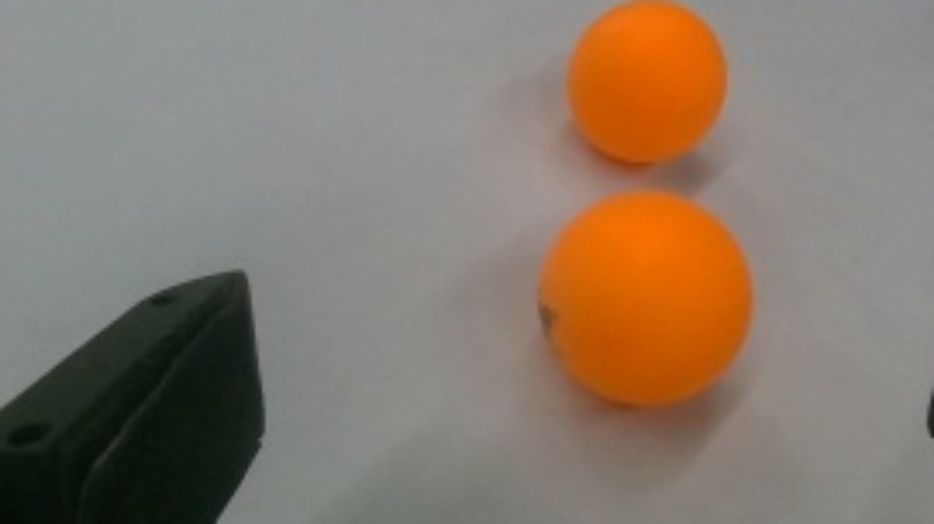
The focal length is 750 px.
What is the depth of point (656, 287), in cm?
12.5
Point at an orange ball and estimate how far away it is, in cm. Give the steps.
Location: (646, 274)
Opposite edges: (644, 194), (644, 405)
Apparent span = 405 - 194 = 211 px
Real span: about 3.7 cm
Depth = focal length * real span / apparent span = 750 * 3.7 / 211 = 13.2 cm
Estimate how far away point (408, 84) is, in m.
0.207
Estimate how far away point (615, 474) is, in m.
0.141
